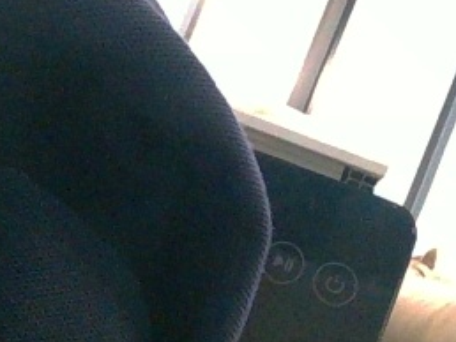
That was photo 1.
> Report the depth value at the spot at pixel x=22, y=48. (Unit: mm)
117
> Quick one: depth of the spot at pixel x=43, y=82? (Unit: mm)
120
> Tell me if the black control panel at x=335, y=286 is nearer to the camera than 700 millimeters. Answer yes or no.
Yes.
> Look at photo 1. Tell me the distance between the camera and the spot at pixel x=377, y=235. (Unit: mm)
295
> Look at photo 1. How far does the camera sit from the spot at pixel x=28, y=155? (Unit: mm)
124
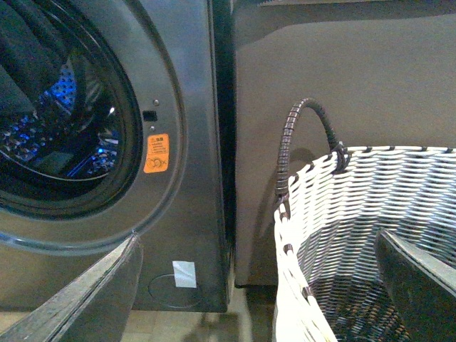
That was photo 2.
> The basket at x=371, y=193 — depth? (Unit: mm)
409
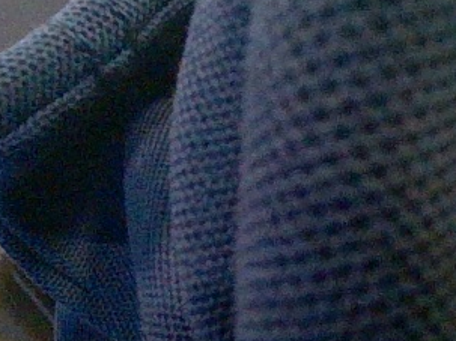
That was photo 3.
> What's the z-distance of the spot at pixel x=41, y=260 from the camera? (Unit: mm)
83
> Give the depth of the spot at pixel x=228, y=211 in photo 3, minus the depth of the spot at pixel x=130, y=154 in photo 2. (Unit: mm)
-359
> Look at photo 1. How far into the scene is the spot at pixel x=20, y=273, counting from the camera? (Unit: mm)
113
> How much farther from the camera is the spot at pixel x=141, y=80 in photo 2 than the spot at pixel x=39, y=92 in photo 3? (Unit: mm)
286
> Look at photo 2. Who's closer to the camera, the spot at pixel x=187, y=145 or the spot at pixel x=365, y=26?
spot at pixel x=365, y=26
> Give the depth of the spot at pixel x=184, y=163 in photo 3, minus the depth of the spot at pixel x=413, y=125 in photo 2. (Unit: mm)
-323
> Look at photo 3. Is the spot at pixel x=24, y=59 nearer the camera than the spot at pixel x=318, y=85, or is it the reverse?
spot at pixel x=318, y=85
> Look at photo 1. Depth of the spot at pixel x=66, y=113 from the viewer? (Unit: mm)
122
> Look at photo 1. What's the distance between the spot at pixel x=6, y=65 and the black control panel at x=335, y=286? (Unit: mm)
200
